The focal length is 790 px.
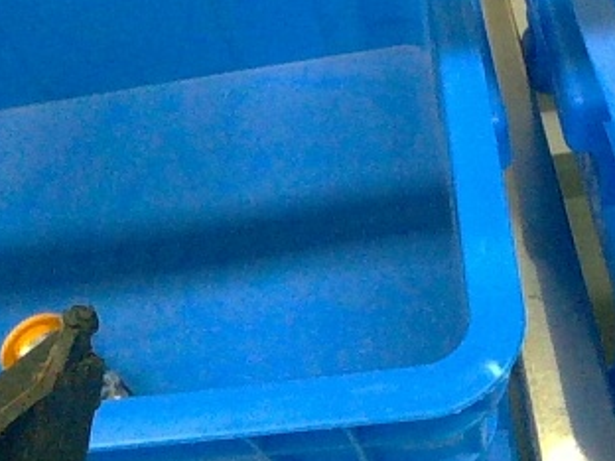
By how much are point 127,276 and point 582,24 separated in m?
0.30

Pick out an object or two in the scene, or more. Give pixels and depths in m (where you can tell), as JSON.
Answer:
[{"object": "yellow button", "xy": [32, 339]}, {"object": "blue bin", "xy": [298, 422], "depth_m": 0.213}]

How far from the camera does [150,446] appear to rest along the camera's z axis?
0.22 metres

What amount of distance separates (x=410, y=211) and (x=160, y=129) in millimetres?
184

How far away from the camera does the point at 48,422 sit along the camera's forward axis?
0.289 feet

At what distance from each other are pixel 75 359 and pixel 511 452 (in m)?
0.27

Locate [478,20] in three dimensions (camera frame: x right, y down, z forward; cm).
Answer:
(6.4, -7.9, 29.2)

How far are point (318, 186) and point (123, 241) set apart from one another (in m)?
0.12

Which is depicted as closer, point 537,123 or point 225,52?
point 537,123

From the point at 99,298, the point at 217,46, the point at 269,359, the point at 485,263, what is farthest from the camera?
the point at 217,46

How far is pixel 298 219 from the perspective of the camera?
0.46 meters

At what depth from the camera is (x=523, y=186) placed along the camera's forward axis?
41.9 centimetres

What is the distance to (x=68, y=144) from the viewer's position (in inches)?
21.14

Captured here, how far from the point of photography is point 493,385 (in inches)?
8.13

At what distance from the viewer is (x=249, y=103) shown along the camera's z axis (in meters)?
0.52

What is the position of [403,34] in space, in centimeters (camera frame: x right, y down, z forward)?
(6.2, -12.7, 50.4)

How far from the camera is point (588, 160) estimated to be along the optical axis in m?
0.32

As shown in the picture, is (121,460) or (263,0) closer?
(121,460)
